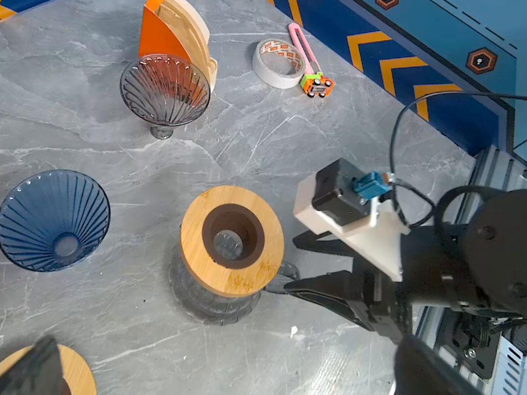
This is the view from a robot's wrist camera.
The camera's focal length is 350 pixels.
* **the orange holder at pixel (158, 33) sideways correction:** left 8.7 cm
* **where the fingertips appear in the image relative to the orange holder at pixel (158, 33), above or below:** below
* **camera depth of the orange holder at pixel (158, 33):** 45.7 cm
